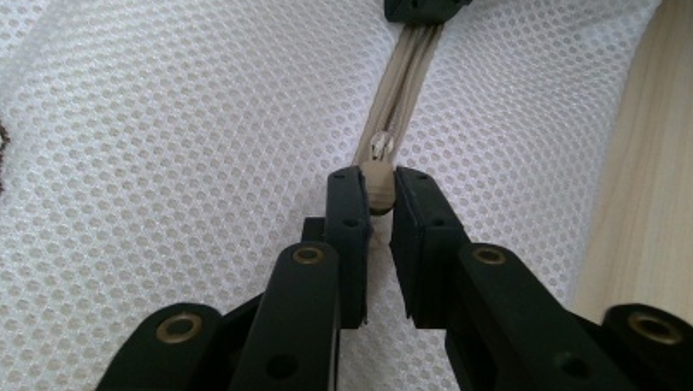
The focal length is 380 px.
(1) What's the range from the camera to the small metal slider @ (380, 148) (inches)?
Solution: 5.0 in
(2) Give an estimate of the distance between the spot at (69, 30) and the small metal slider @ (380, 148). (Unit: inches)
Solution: 4.3 in
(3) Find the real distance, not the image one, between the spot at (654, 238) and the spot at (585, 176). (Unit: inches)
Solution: 1.3 in
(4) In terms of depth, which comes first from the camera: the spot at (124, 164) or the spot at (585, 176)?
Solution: The spot at (124, 164)
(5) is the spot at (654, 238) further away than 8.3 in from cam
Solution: No
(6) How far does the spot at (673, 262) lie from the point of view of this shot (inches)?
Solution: 5.3 in
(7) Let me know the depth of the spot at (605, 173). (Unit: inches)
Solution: 5.5 in
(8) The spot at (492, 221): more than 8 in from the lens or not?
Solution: No
